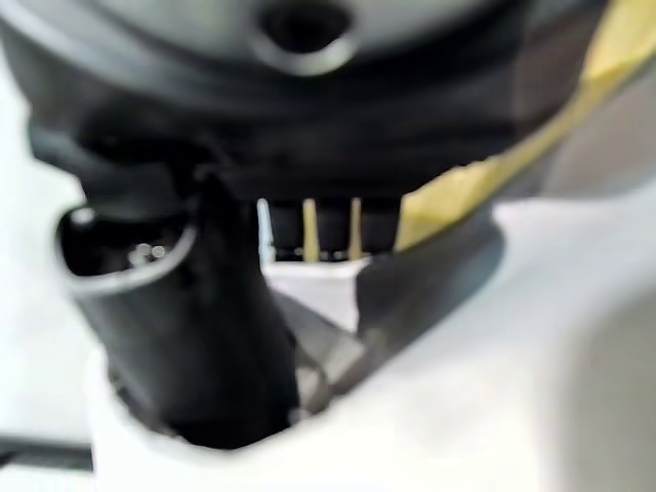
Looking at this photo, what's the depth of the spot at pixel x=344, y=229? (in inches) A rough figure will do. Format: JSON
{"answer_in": 5}

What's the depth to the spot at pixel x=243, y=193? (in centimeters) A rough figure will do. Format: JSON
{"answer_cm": 7}

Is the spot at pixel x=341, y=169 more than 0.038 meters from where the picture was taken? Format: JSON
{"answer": true}

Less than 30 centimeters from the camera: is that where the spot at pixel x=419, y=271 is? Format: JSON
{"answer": true}

